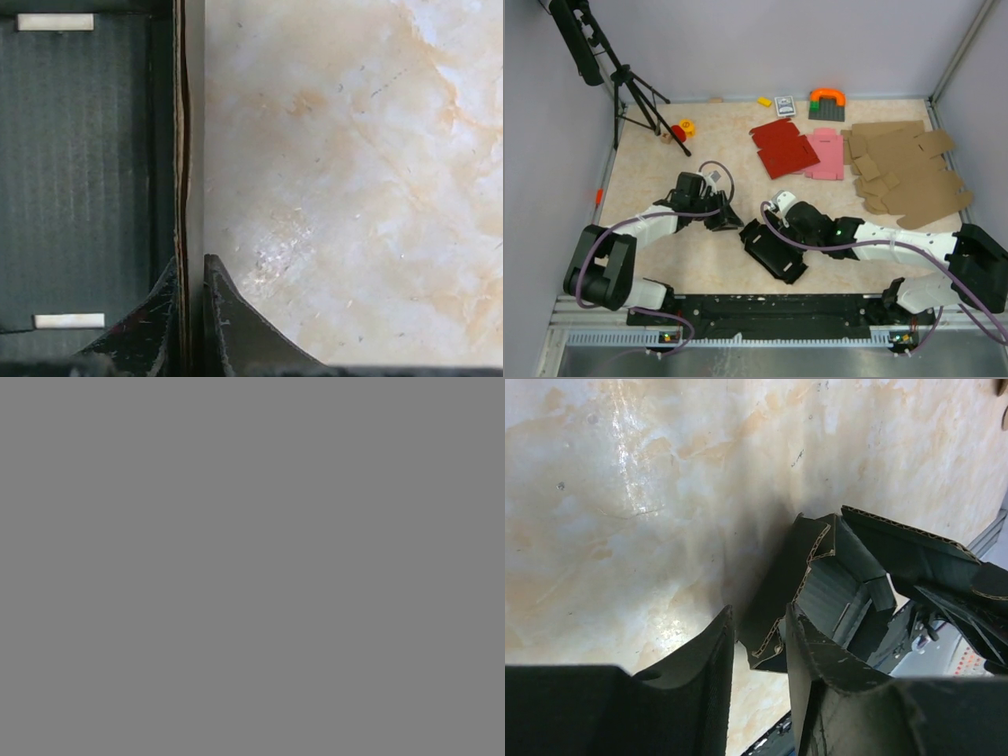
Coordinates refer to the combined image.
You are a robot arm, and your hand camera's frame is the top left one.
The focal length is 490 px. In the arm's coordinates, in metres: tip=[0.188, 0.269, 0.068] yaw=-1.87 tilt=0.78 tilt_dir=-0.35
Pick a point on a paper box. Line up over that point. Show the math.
Paper box: at (53, 161)
Going straight down, the gripper lands at: (194, 234)
Error right in the picture ≈ -0.058 m
Error up in the picture ≈ 0.030 m
Picture right, in the arm's axes = (cos(yaw), sin(yaw)) = (cos(-1.87), sin(-1.87)) = (-0.295, -0.956)
Picture up, in the arm's axes = (-sin(yaw), cos(yaw)) = (0.956, -0.295)
Move = error right × picture right + error up × picture up = -0.058 × (-0.295, -0.956) + 0.030 × (0.956, -0.295) = (0.046, 0.047) m
New position = tip + move = (0.188, 0.269) + (0.046, 0.047) = (0.234, 0.316) m
Distance to move = √(0.046² + 0.047²) = 0.066 m
Lined up already (within 0.02 m)? 0.066 ≥ 0.02, so no
